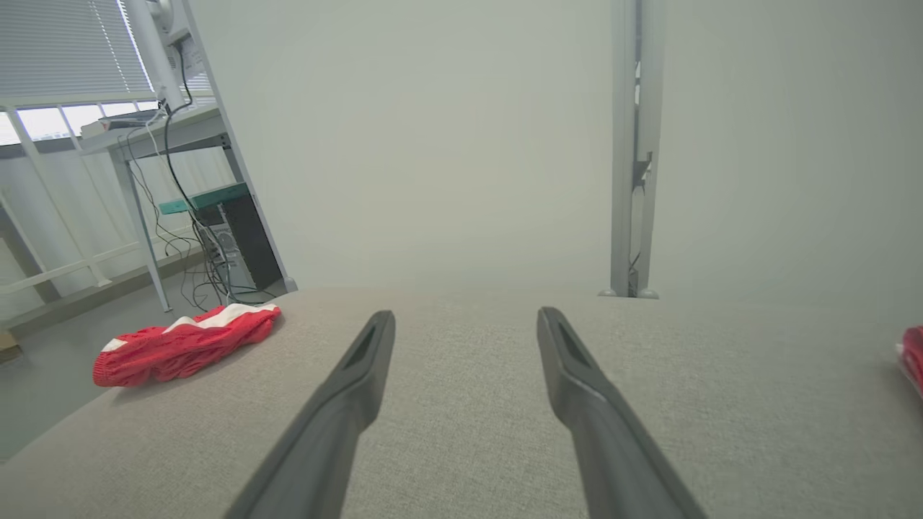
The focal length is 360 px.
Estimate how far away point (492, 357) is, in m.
0.343
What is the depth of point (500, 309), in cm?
44.4
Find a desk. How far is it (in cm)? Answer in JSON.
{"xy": [145, 130], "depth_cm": 114.8}
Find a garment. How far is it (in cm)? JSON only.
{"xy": [181, 346], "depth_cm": 38.6}
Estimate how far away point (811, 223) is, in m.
0.534
